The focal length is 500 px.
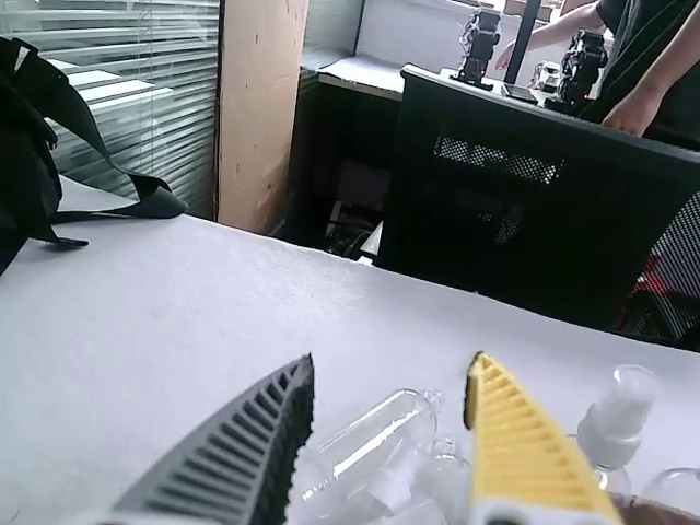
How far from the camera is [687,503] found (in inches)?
12.00
